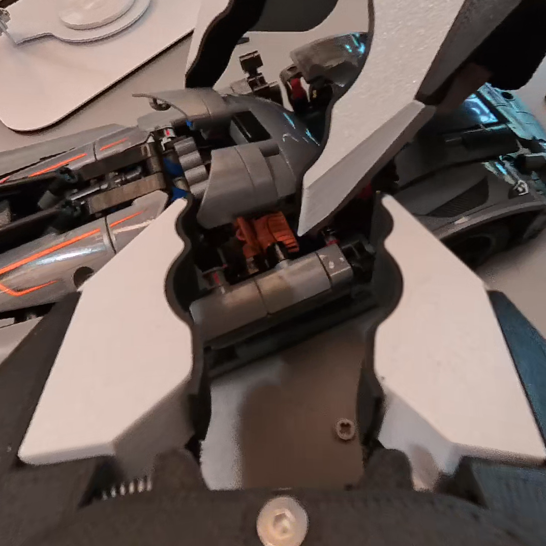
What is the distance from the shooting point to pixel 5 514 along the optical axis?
0.06 meters

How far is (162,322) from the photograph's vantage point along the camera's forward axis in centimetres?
8.4

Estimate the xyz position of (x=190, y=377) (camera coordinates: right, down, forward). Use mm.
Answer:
(-14, 18, 74)

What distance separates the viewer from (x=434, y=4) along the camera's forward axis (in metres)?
0.10

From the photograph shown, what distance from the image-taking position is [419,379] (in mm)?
72

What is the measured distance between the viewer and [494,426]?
0.07m

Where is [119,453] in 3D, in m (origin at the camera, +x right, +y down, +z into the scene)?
(-0.023, 0.026, 0.065)

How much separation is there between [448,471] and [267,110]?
134 millimetres

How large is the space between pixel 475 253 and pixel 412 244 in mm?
78

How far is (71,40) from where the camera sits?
0.991 feet

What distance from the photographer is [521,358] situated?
0.07 m

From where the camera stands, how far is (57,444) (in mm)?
65

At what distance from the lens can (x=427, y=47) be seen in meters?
0.10

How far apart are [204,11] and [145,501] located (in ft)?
0.51

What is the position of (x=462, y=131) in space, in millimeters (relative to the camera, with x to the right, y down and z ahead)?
(79, -60, 162)
